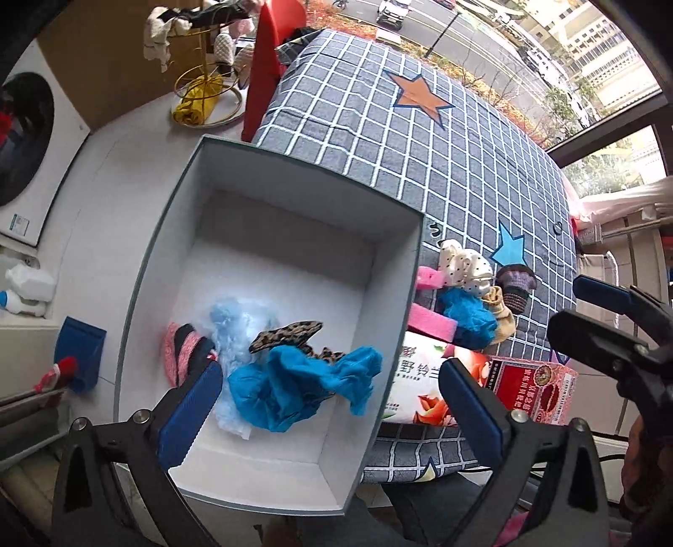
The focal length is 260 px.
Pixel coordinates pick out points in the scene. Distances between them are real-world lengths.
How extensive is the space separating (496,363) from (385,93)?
505 millimetres

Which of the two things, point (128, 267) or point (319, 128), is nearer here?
point (319, 128)

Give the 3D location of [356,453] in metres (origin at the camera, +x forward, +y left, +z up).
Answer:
(0.221, -0.027, -0.167)

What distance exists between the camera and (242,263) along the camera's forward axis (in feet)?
0.936

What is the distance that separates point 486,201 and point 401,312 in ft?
1.126

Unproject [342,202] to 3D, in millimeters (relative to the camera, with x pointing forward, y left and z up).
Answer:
(255, -12, 86)

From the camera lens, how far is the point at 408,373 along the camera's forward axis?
9.99 inches

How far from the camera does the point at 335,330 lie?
0.300 m

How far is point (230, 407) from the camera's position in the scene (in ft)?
0.786

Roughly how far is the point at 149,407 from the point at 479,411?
0.326 m

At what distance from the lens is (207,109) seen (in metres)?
0.825

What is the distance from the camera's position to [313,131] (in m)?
0.339

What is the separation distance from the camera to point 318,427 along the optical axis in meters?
0.288

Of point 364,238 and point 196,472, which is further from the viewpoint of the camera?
point 364,238

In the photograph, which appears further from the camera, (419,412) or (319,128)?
(319,128)

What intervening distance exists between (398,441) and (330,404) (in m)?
0.117

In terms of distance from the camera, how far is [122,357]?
167 millimetres
